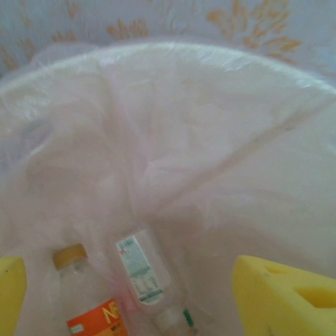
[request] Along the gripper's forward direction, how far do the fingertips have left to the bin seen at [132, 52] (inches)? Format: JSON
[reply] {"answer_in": 2.4}
